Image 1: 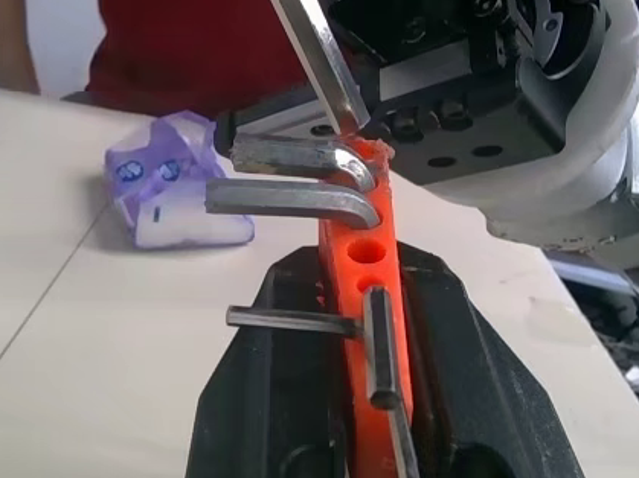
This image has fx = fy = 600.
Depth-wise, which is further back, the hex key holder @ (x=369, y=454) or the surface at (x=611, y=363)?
The surface at (x=611, y=363).

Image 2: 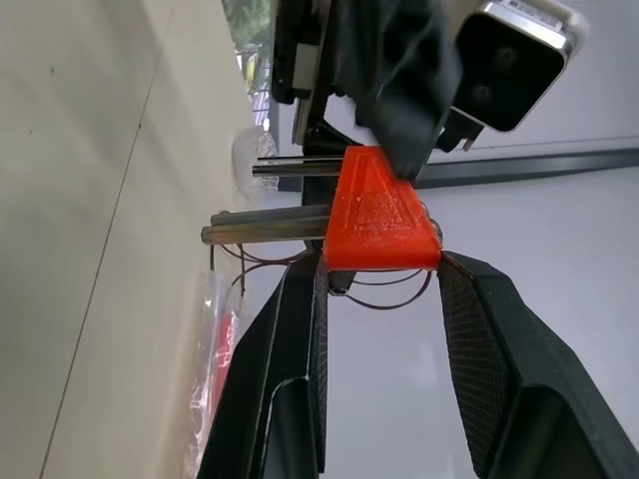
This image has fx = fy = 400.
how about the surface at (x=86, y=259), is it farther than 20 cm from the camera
Yep.

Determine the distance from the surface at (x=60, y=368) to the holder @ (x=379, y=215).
20.1 cm.

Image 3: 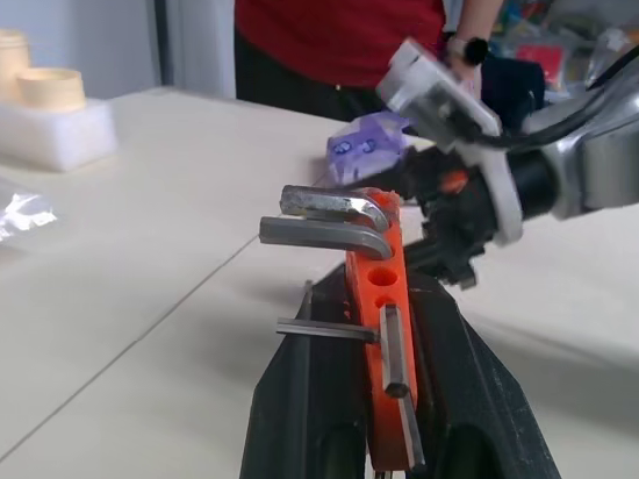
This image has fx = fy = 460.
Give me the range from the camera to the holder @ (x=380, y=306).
7.1 cm.

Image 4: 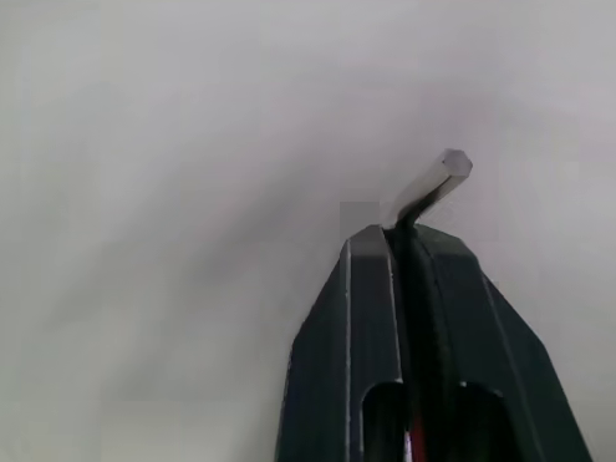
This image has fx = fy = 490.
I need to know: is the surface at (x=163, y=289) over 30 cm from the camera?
Nope.

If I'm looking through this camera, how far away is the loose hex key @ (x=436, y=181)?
8.9 cm.

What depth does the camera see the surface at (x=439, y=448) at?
6.4 cm.

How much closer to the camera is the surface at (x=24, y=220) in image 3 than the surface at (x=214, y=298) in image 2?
13.2 cm.

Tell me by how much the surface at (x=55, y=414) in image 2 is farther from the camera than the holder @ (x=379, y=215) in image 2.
9.8 cm.

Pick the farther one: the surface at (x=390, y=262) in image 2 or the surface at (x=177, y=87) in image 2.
The surface at (x=177, y=87) in image 2.

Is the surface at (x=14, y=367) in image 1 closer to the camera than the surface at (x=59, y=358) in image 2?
Nope.

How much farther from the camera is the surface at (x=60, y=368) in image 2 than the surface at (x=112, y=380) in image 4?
8.2 cm.

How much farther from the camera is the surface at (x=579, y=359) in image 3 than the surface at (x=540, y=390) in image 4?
22.3 cm.

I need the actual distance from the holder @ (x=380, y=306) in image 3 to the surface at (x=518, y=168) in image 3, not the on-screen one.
17.9 cm.

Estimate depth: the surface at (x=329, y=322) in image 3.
7.4 cm.

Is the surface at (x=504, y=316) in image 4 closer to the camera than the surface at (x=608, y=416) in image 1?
Yep.

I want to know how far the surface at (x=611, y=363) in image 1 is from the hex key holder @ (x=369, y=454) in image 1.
43.5 cm.

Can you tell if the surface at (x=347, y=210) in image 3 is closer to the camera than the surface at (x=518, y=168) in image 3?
Yep.

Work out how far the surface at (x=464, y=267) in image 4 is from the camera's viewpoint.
7.2 cm.

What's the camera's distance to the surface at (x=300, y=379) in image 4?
6.3 cm.

